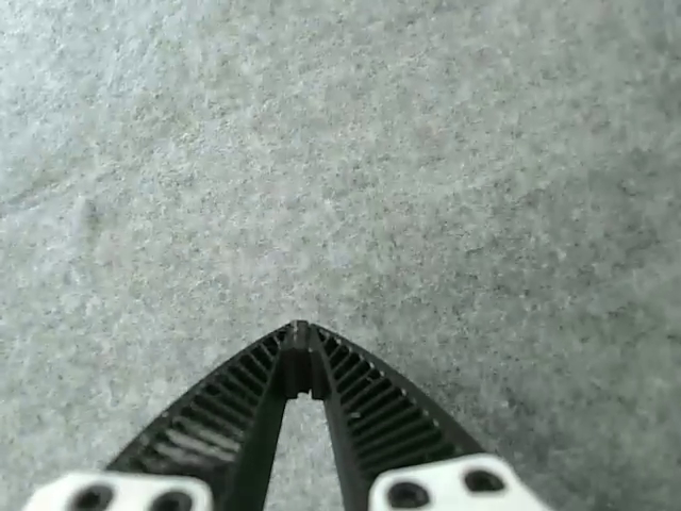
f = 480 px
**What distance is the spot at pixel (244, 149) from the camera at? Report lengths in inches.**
Roughly 7 inches from the viewpoint.

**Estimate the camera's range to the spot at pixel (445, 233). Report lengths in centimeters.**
It's roughly 14 centimeters from the lens.

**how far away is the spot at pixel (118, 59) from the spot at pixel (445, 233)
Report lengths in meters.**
Looks like 0.16 meters.

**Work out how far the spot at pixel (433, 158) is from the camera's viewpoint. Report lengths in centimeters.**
I'd say 15 centimeters.

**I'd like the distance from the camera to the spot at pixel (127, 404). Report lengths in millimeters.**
Somewhere near 169 millimeters.

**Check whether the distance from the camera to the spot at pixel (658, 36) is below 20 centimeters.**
Yes.

